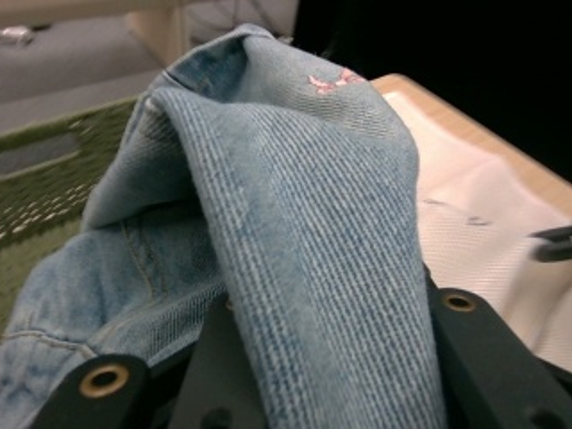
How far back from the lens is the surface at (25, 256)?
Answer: The depth of the surface at (25, 256) is 39.8 centimetres.
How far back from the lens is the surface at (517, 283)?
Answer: Measured from the camera, the surface at (517, 283) is 44.6 centimetres away.
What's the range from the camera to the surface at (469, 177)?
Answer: From the viewpoint of this photo, the surface at (469, 177) is 55.4 centimetres away.
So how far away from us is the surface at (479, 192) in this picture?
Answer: The distance from the camera to the surface at (479, 192) is 53.4 centimetres.
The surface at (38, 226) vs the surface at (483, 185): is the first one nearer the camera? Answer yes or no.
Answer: Yes
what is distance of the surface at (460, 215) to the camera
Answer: The distance between the lens and the surface at (460, 215) is 50.1 centimetres.
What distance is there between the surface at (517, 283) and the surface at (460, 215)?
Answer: The distance from the surface at (517, 283) to the surface at (460, 215) is 10.6 centimetres.
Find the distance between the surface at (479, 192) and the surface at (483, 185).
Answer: The distance from the surface at (479, 192) to the surface at (483, 185) is 1.7 centimetres.
